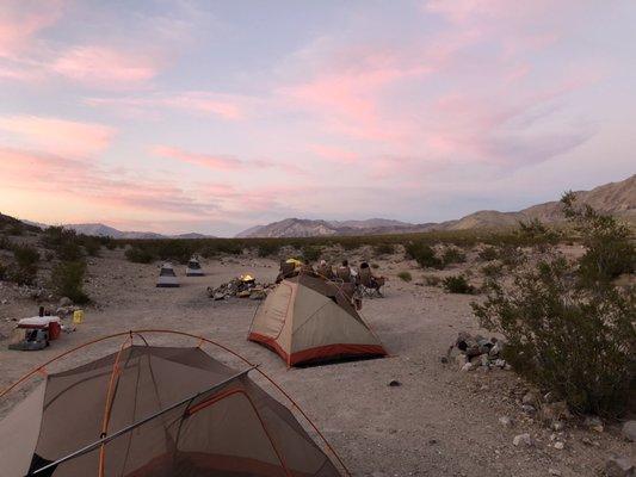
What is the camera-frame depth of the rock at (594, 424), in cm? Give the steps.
Edges: (583, 422), (604, 426)
Actual size across the line of sight ≈ 30.0 cm
Size in pixels = sqrt((604 - 583)^2 + (426 - 422)^2) = 21 px
Focal length ≈ 480 px
Distance from the camera = focal length * actual size / size in pixels = 480 * 30.0 / 21 = 685.7 cm
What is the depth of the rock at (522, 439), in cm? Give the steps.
Edges: (512, 440), (533, 440)
Actual size across the line of sight ≈ 27.9 cm
Size in pixels = 533 - 512 = 21 px
Distance from the camera = focal length * actual size / size in pixels = 480 * 27.9 / 21 = 637.7 cm
